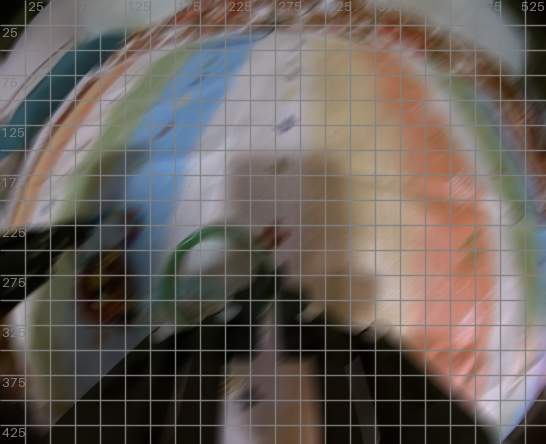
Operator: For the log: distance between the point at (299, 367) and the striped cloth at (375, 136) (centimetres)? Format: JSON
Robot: {"answer_cm": 20.9}
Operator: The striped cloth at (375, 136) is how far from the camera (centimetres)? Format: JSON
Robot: {"answer_cm": 17.9}
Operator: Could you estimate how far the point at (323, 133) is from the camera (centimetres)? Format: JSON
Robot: {"answer_cm": 18.1}
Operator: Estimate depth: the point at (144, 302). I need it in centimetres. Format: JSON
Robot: {"answer_cm": 13.0}
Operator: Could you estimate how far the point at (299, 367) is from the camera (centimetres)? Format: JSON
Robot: {"answer_cm": 11.0}
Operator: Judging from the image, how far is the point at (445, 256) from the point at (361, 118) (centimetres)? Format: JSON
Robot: {"answer_cm": 16.1}
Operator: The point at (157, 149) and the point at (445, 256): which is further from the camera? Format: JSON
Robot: {"answer": "point at (157, 149)"}
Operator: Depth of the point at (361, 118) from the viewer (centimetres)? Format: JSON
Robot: {"answer_cm": 19.0}
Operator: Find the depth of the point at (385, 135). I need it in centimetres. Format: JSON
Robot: {"answer_cm": 18.0}
